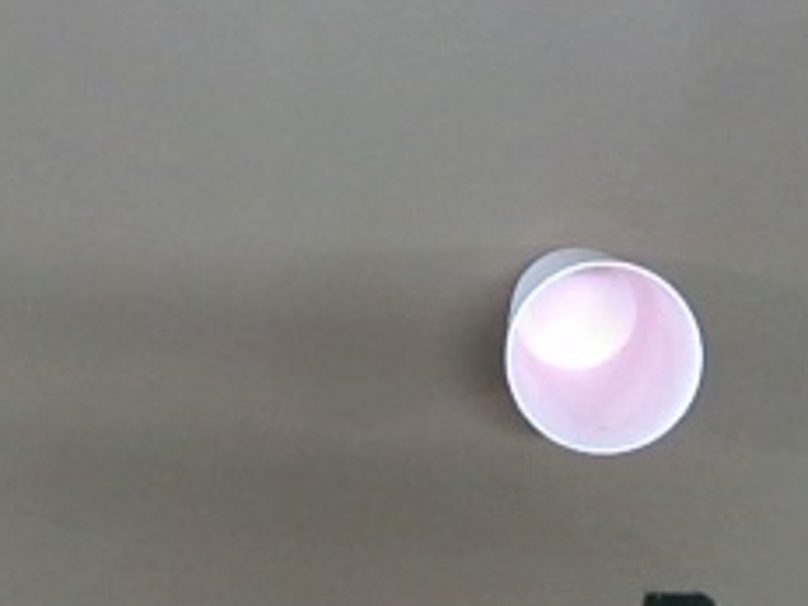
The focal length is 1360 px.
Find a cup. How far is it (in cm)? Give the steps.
Pixel: (603, 359)
Opposite edges: (505, 353), (701, 353)
Size in pixels = 701 - 505 = 196 px
Actual size ≈ 8.5 cm
Distance from the camera = focal length * actual size / size in pixels = 1360 * 8.5 / 196 = 59.0 cm
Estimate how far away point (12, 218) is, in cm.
60.9
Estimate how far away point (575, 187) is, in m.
0.603
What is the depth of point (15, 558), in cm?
62.6
